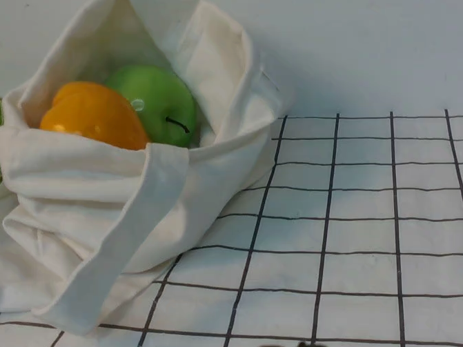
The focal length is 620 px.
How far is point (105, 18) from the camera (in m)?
0.45
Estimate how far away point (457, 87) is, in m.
0.54
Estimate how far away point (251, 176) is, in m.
0.47
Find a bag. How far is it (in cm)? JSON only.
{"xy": [93, 205], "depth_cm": 37.7}
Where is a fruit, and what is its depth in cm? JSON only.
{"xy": [93, 116], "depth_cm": 39.5}
